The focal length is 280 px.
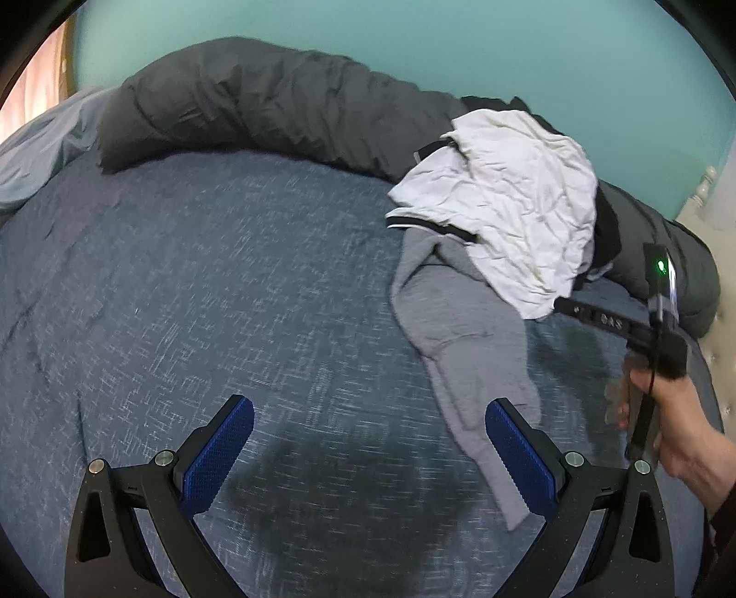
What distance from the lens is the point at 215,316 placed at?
0.746 ft

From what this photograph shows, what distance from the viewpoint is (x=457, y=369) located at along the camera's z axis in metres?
0.243

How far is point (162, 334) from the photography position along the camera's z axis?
202mm

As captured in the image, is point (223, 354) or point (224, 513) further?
point (223, 354)

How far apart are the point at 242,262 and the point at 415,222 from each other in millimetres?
226

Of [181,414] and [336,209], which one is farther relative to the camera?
[336,209]

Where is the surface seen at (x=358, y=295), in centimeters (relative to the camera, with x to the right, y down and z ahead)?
(-1.1, -1.9, 27.9)

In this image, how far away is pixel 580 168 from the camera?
1.180ft

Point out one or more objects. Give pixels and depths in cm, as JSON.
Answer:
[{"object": "grey sweatshirt", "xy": [460, 322], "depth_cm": 27.7}, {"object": "rolled dark duvet", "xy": [285, 106], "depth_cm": 35.4}]

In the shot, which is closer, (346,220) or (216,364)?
(216,364)

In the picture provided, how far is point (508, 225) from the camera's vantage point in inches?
14.20

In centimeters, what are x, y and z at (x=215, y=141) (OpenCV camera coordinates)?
(-27.3, -30.5, 38.1)

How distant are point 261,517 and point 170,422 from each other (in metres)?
0.095

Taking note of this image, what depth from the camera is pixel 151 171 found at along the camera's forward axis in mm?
345

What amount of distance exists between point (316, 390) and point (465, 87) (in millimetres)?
796

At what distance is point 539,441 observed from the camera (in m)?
0.074

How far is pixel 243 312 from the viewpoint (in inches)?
9.31

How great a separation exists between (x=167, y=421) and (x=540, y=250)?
48.5 centimetres
